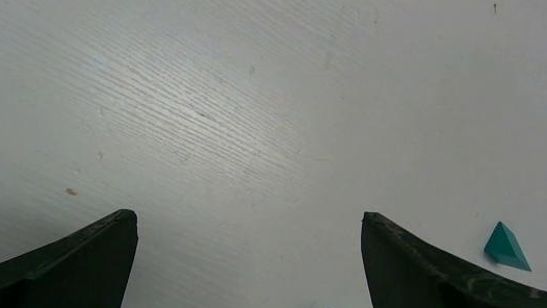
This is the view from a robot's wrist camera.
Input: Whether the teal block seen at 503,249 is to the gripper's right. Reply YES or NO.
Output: YES
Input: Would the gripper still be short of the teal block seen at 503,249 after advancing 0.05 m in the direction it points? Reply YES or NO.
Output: YES
